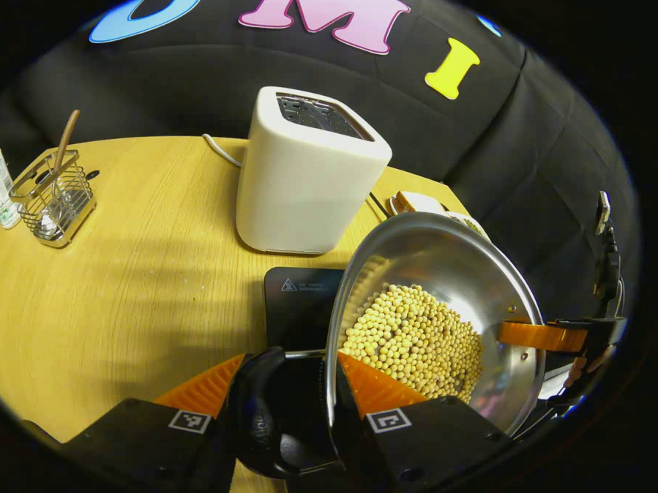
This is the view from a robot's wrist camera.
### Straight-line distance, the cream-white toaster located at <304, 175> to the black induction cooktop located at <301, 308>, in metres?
Approx. 0.120 meters

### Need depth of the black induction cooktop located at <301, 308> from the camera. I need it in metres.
Approx. 0.185 meters

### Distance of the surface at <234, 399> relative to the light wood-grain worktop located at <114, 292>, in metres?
Approx. 0.200 meters

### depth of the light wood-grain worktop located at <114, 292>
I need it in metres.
Approx. 0.162 meters

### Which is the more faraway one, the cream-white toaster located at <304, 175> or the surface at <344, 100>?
The surface at <344, 100>

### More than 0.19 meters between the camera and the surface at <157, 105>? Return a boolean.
True

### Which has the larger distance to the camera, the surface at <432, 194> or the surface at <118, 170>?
The surface at <432, 194>

